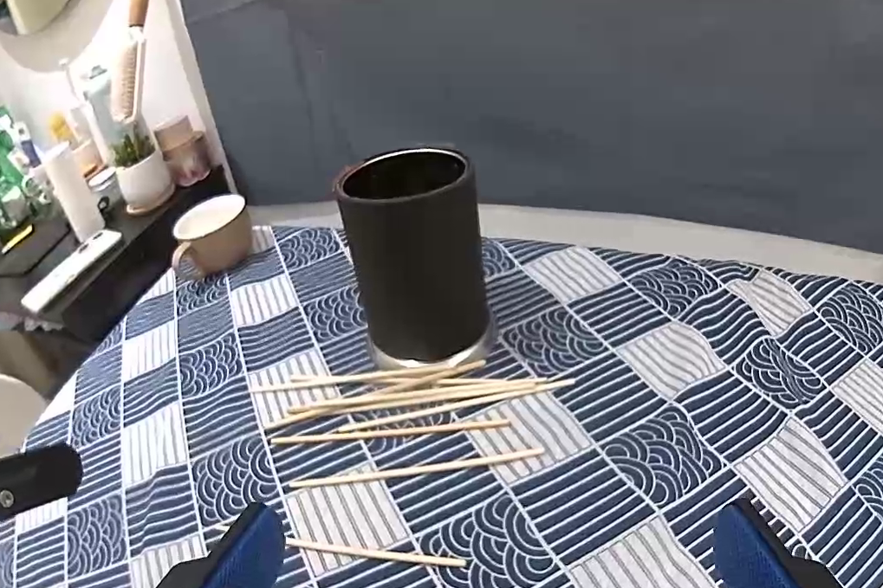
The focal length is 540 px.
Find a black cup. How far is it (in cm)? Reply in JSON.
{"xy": [408, 205], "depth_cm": 34.6}
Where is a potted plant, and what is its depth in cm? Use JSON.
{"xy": [144, 174], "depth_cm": 59.6}
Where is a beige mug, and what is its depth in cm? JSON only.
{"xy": [216, 229], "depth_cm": 55.2}
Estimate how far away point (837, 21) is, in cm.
36.2
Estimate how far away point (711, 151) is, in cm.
51.4
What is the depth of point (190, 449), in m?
0.409
